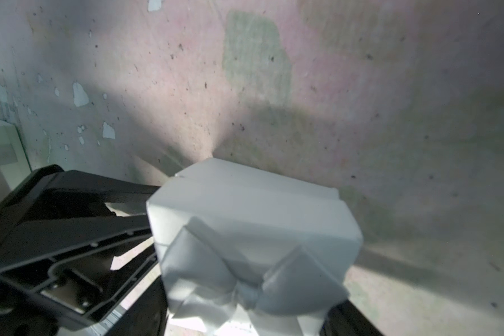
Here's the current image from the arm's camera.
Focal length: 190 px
- Q: lateral offset of the white ribbon bow at (298,288) from the end effector's fingertips. [cm]
- right: 2.1 cm
